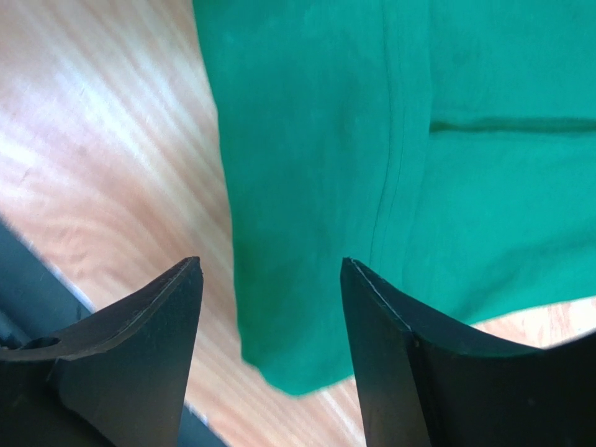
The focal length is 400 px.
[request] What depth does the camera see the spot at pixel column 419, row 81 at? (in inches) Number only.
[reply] 7.1
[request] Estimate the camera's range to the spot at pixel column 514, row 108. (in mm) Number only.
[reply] 196
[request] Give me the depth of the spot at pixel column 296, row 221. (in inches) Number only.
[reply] 7.1
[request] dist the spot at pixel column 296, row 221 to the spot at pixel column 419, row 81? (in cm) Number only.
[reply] 8.3
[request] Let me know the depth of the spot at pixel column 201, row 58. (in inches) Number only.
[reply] 6.0
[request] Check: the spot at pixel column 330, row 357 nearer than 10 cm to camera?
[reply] No
